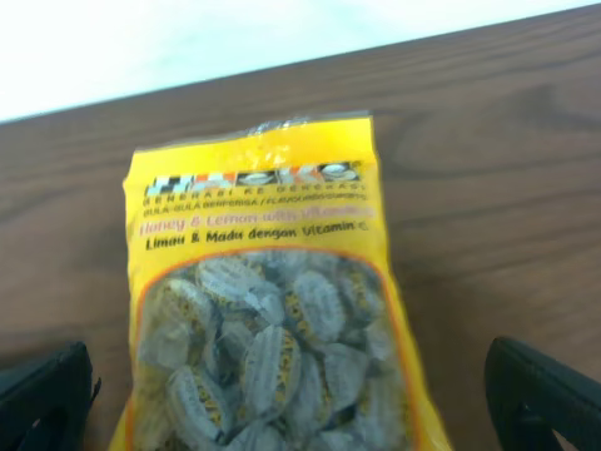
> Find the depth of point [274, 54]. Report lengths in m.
About 0.253 meters
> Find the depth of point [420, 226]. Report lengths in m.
About 0.188 meters
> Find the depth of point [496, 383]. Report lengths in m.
About 0.092 meters
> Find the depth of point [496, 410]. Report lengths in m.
About 0.091 meters
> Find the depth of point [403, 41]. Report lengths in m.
About 0.270 meters
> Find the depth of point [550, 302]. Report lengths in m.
About 0.166 meters
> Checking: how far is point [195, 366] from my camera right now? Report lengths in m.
About 0.123 meters
